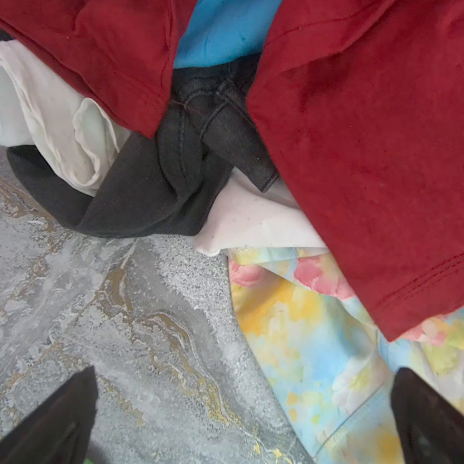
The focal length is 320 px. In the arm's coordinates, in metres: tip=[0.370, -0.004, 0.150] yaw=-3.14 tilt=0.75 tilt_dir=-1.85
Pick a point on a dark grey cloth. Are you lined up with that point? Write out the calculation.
Dark grey cloth: pixel (147, 190)
Where the gripper would land, going straight down: (190, 333)
Gap right in the picture ≈ -0.034 m
Gap up in the picture ≈ 0.082 m
Picture right, in the arm's axes = (cos(yaw), sin(yaw)) = (cos(-3.14), sin(-3.14)) = (-1.000, -0.002)
Picture up, in the arm's axes = (-sin(yaw), cos(yaw)) = (0.002, -1.000)
Move = gap right * picture right + gap up * picture up = -0.034 * (-1.000, -0.002) + 0.082 * (0.002, -1.000) = (0.034, -0.082) m
Goal = tip + move = (0.370, -0.004) + (0.034, -0.082) = (0.404, -0.086) m
Length of the move = sqrt(0.034^2 + (-0.082)^2) = 0.089 m
Lined up (within 0.02 m)? 0.089 >= 0.02, so no
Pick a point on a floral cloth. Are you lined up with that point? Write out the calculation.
Floral cloth: pixel (360, 368)
Where the gripper would land, going straight down: (190, 333)
Gap right in the picture ≈ 0.112 m
Gap up in the picture ≈ -0.021 m
Picture right, in the arm's axes = (cos(yaw), sin(yaw)) = (cos(-3.14), sin(-3.14)) = (-1.000, -0.002)
Picture up, in the arm's axes = (-sin(yaw), cos(yaw)) = (0.002, -1.000)
Move = gap right * picture right + gap up * picture up = 0.112 * (-1.000, -0.002) + (-0.021) * (0.002, -1.000) = (-0.112, 0.021) m
Goal = tip + move = (0.370, -0.004) + (-0.112, 0.021) = (0.258, 0.017) m
Length of the move = sqrt((-0.112)^2 + 0.021^2) = 0.114 m
Lined up (within 0.02 m)? 0.114 >= 0.02, so no
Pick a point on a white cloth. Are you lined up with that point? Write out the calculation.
White cloth: pixel (39, 121)
Where the gripper would land, going straight down: (190, 333)
Gap right in the picture ≈ -0.088 m
Gap up in the picture ≈ 0.106 m
Picture right, in the arm's axes = (cos(yaw), sin(yaw)) = (cos(-3.14), sin(-3.14)) = (-1.000, -0.002)
Picture up, in the arm's axes = (-sin(yaw), cos(yaw)) = (0.002, -1.000)
Move = gap right * picture right + gap up * picture up = -0.088 * (-1.000, -0.002) + 0.106 * (0.002, -1.000) = (0.088, -0.106) m
Goal = tip + move = (0.370, -0.004) + (0.088, -0.106) = (0.458, -0.110) m
Length of the move = sqrt(0.088^2 + (-0.106)^2) = 0.138 m
Lined up (within 0.02 m)? 0.138 >= 0.02, so no
